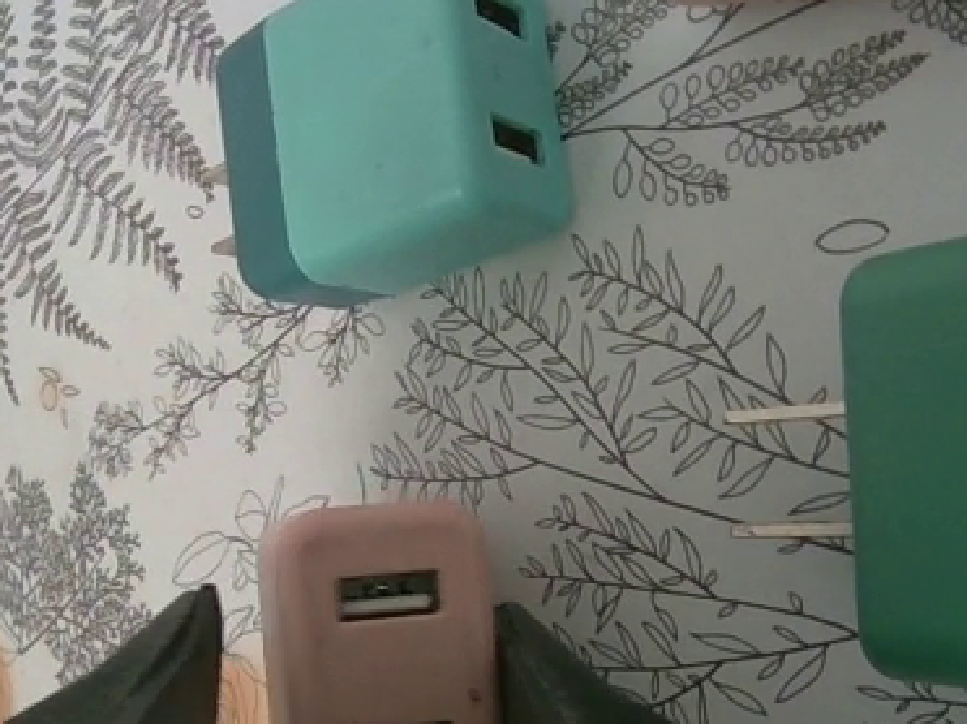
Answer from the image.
How far is the brown plug near (384, 704) from my fingertips?
(A) 3 centimeters (B) 5 centimeters
Answer: (A) 3 centimeters
